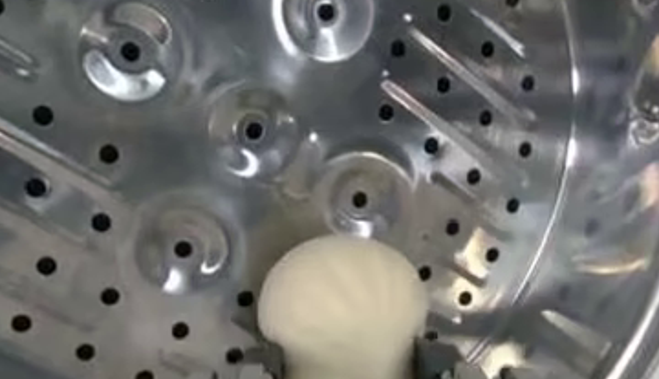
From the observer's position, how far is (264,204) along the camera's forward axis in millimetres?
231

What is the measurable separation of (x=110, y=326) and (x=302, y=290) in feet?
0.239

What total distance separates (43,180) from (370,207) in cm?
12.2

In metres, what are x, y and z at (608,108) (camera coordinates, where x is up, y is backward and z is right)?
(0.032, -0.245, 0.112)

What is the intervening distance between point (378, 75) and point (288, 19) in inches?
1.61

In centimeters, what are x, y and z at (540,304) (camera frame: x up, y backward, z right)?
(-4.9, -25.7, 9.0)

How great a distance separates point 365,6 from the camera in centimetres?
23.2

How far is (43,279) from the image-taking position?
0.211 m

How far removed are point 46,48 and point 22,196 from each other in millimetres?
51

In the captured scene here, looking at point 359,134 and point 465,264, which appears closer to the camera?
point 359,134

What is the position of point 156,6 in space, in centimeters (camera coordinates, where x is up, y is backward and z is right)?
(6.3, -20.9, -5.9)

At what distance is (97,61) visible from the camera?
0.676 ft

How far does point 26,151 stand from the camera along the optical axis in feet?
0.668

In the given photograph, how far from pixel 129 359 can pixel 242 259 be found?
0.057 meters

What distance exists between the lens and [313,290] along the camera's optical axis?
9.09 inches

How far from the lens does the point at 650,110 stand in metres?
0.225

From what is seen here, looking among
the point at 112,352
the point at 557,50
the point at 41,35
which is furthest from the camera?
the point at 557,50

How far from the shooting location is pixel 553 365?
0.231 meters

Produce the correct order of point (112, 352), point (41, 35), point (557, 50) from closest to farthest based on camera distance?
1. point (41, 35)
2. point (112, 352)
3. point (557, 50)

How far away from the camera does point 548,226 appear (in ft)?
0.886

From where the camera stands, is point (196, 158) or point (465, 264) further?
point (465, 264)

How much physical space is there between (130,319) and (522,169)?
17.3cm

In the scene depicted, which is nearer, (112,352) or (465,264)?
(112,352)
